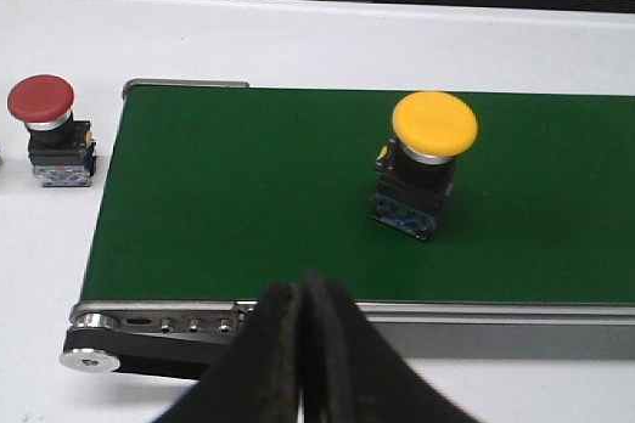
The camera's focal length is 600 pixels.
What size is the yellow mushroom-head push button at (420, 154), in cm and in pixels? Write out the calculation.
Physical size ≈ 7.7 cm
Opposite edges: (390, 225), (447, 93)
Size in the image = √((447 − 390)² + (225 − 93)²) = 144 px
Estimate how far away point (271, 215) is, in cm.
32.5
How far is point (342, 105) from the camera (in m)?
0.378
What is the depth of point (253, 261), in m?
0.307
